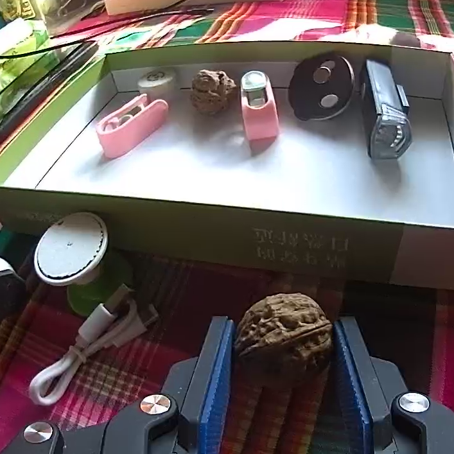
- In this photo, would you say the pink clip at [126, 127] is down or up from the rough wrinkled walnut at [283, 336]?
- Up
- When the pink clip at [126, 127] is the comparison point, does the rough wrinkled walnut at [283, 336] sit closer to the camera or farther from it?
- Closer
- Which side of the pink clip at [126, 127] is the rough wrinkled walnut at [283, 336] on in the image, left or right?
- Right
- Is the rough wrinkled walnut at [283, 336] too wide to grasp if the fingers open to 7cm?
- No
